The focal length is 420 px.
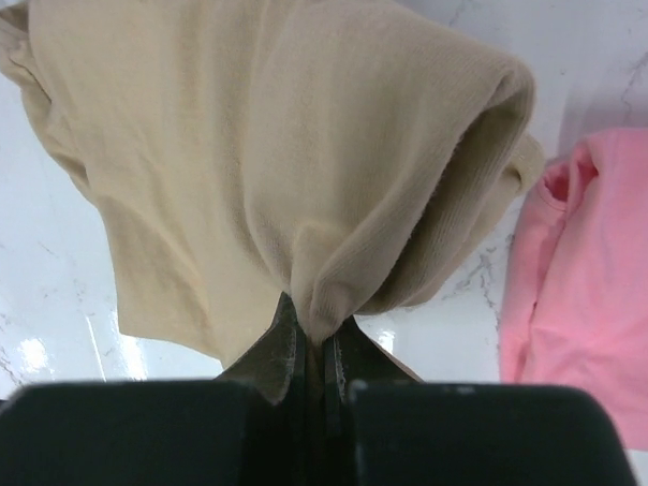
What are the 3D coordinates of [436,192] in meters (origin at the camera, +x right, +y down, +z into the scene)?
(0.029, -0.013, 0.110)

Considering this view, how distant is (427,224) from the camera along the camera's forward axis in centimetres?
11.3

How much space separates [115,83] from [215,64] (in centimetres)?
7.9

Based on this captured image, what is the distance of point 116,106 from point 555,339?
27.0 cm

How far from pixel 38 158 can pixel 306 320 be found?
232 millimetres

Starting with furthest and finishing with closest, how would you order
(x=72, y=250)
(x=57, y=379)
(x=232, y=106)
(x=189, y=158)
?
(x=57, y=379) > (x=72, y=250) > (x=189, y=158) > (x=232, y=106)

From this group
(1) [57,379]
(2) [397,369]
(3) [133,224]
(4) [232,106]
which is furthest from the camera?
(1) [57,379]

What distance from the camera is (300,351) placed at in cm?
9.3

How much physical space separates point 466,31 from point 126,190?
0.625 feet

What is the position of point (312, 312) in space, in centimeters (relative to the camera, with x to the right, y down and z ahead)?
(-0.3, 1.8, 10.6)

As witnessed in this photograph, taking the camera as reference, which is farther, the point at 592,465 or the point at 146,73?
the point at 146,73

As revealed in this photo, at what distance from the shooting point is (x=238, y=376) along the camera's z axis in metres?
0.078

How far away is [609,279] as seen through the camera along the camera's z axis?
8.18 inches

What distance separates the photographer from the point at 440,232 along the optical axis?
11.3 cm

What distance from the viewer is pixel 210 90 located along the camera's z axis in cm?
16.2

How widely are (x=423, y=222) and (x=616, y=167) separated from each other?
126mm

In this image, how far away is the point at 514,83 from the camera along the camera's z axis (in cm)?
9.7

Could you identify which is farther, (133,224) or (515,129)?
(133,224)

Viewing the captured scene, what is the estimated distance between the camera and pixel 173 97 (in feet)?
0.606

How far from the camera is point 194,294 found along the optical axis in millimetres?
256

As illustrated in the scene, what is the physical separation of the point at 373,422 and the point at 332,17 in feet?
0.354

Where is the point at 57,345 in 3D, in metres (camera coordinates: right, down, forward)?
(-0.211, 0.081, 0.328)

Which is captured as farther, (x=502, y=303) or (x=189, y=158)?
(x=502, y=303)
